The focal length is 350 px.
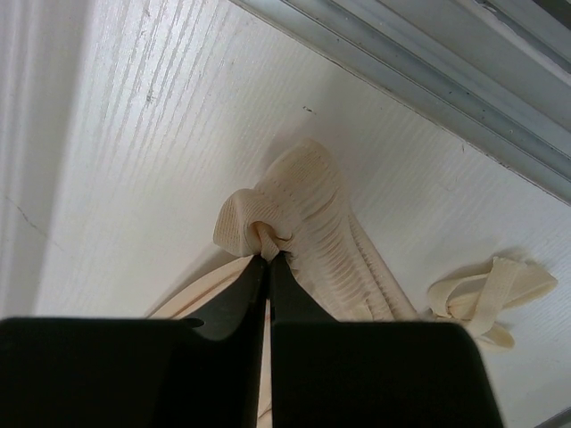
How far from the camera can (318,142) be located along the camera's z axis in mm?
164

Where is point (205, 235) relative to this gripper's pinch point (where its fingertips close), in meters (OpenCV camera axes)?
(-0.037, -0.008, 0.041)

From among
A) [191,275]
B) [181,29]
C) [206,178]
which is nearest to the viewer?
[181,29]

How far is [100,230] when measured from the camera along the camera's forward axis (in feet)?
0.617

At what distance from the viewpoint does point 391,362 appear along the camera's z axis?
0.102ft

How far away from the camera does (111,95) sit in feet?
0.497

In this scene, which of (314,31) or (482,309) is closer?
(314,31)

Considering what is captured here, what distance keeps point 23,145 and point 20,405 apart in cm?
17.5

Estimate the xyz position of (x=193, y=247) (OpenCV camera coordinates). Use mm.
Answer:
(-52, 16, 195)

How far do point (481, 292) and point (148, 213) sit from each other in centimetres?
19.5

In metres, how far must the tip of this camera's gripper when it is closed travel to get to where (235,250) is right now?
0.016

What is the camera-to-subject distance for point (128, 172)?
0.171m

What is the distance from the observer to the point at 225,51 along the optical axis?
14.3cm

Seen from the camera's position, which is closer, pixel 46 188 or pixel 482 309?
pixel 46 188

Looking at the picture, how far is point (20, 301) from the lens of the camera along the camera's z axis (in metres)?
0.215

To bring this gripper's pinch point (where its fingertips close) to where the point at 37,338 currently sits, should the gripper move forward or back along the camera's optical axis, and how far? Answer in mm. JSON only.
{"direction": "back", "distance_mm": 117}

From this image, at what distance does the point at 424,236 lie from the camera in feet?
0.634

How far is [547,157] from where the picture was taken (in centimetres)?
18.7

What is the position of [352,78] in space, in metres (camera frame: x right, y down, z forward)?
(0.029, -0.061, 0.149)

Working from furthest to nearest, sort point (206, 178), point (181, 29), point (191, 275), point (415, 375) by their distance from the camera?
1. point (191, 275)
2. point (206, 178)
3. point (181, 29)
4. point (415, 375)

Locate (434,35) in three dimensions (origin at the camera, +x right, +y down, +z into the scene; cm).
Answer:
(6.6, -8.1, 15.3)

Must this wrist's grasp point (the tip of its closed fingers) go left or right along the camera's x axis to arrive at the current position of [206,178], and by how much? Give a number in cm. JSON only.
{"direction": "left", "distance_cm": 3.3}

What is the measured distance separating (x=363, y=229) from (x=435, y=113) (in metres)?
0.068

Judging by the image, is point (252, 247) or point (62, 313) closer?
point (252, 247)

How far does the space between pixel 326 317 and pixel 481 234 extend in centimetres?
15.2

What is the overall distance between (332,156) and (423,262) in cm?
8.8

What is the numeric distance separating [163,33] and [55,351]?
141 millimetres
